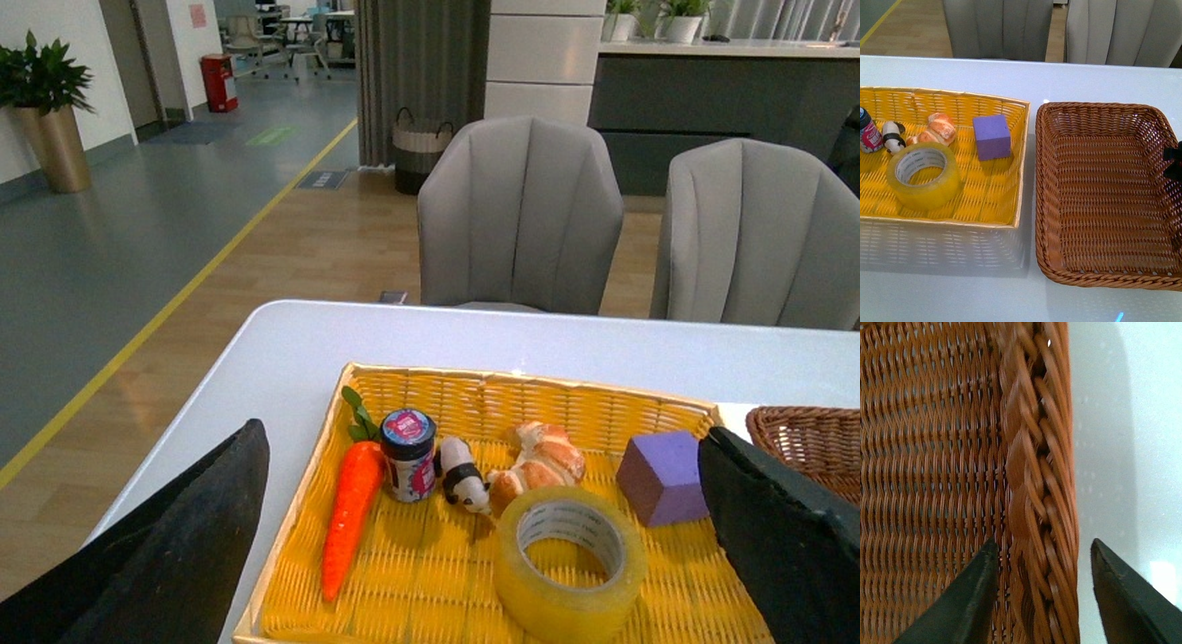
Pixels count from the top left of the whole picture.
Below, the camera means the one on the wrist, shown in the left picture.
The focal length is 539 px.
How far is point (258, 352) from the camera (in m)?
0.74
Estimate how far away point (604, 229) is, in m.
1.00
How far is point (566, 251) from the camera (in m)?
1.06
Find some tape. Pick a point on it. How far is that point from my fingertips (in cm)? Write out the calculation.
Where the fingertips would meet: pixel (475, 442), depth ≈ 10.2 cm
Tape: pixel (558, 608), depth ≈ 37.0 cm
Ahead = object depth - fingertip depth = 37.0 - 10.2 = 26.8 cm
Right of the fingertips ≈ 8.1 cm
Down from the fingertips ≈ 17.2 cm
Distance = √(ahead² + right² + down²) = √(26.8² + 8.1² + 17.2²) = 32.9 cm
